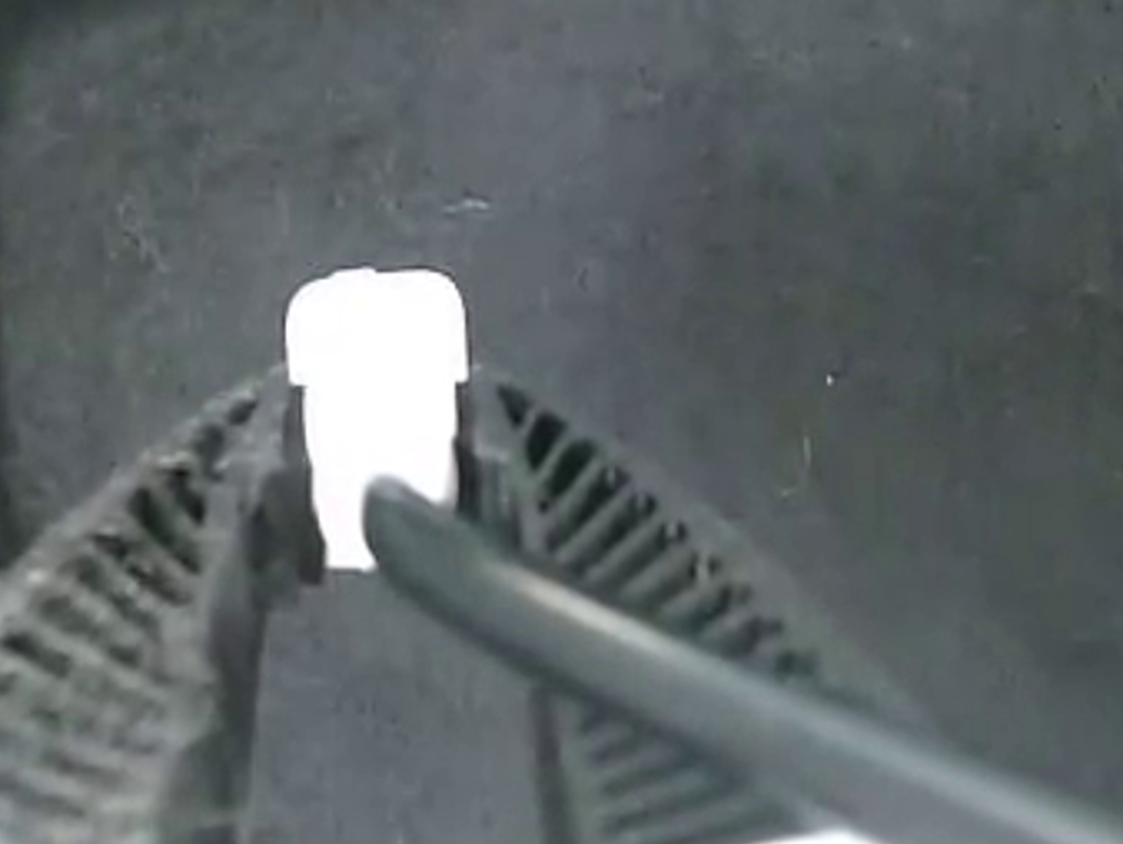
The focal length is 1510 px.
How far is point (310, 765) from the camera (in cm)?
20.1
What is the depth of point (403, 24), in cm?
21.5
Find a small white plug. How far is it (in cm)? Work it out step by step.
Position in the image: (370, 367)
Opposite edges: (304, 420), (456, 420)
Size in pixels = 456 − 304 = 152 px
True size ≈ 1.3 cm
Distance from the camera = focal length × true size / size in pixels = 1510 × 1.3 / 152 = 12.9 cm
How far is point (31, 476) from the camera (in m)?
0.202
